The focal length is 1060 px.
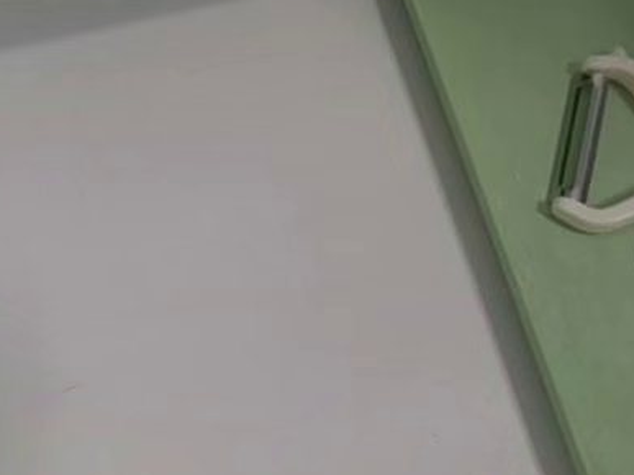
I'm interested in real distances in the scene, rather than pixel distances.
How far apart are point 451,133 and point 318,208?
0.056m

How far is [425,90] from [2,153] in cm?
15.1

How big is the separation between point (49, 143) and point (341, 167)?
10.2cm

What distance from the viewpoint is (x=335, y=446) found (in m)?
0.332

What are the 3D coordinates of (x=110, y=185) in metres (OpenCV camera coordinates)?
(-0.072, -0.018, 0.357)

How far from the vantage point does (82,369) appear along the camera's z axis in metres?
0.332

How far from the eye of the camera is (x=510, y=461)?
337 mm

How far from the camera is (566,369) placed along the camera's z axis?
0.348m

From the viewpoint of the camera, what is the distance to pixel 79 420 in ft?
1.067

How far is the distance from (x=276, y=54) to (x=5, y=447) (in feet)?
0.551

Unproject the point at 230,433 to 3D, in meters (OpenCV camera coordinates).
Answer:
(-0.028, 0.061, 0.330)

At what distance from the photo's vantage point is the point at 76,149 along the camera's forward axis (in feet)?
1.184

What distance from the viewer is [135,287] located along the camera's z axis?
34.4 centimetres

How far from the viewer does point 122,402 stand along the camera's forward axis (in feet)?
1.080

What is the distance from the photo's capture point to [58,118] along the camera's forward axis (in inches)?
14.37

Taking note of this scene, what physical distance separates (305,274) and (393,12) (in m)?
0.109

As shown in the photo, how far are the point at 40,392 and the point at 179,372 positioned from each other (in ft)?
0.147

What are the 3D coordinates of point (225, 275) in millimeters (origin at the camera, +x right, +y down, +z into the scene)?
(-32, 13, 349)
